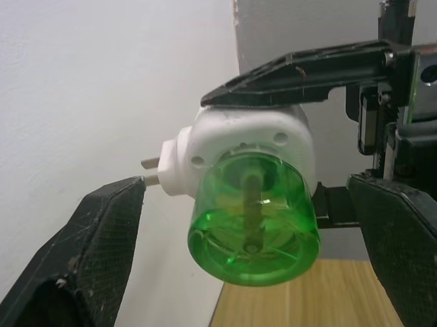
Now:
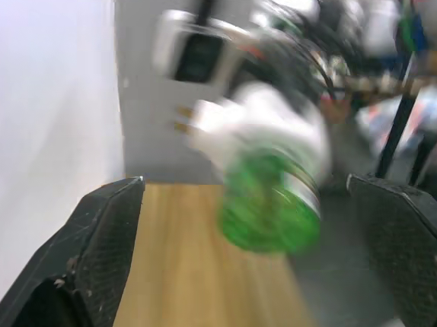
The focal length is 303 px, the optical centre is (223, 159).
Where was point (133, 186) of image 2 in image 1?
on the gripper
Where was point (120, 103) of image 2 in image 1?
hidden
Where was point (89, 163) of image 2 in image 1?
hidden
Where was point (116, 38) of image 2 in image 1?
hidden
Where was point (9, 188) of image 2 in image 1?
[138, 273]
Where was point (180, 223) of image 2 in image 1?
[318, 312]
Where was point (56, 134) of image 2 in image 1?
[187, 207]
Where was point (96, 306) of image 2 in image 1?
on the gripper
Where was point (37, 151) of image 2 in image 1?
[168, 228]
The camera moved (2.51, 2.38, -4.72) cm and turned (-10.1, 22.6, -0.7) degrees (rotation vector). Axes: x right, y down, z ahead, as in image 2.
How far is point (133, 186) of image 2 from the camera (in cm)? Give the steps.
Same point in image 1: it moves with the camera, so can't triangulate
Depth ≈ 9.2 cm
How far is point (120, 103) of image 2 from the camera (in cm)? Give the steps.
Same point in image 1: hidden, so can't triangulate
Depth ≈ 62.7 cm
